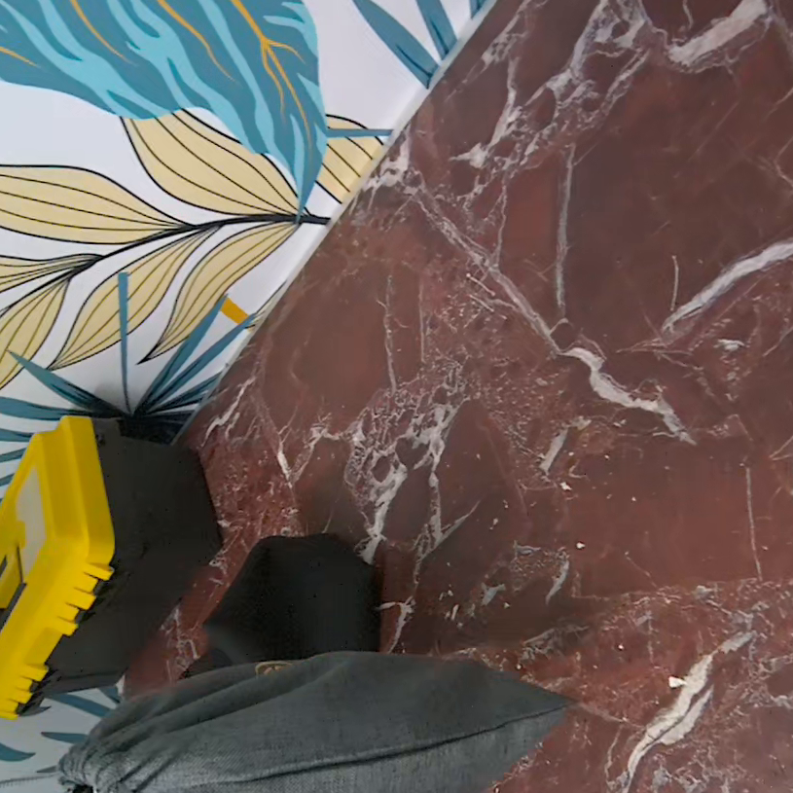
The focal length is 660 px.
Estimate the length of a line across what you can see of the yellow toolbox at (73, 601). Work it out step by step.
Physical size ≈ 35.2 cm
Opposite edges: (21, 713), (149, 440)
Apparent size = sqrt((149 - 21)^2 + (713 - 440)^2) = 302 px
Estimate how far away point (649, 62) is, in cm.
45.1
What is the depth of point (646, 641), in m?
0.417
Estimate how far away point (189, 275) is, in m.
0.710
